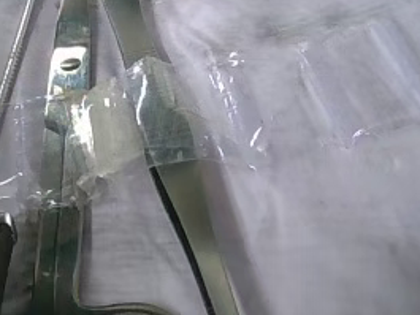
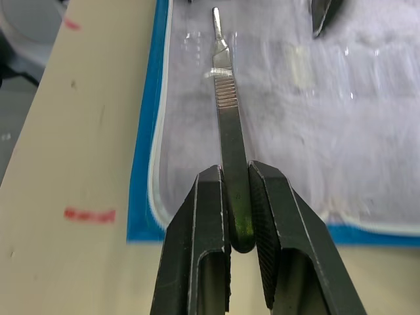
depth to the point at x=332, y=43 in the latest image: 13.6 centimetres
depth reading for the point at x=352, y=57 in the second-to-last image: 12.6 centimetres
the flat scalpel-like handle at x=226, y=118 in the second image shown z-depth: 11.1 centimetres
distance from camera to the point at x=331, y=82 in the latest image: 12.9 centimetres
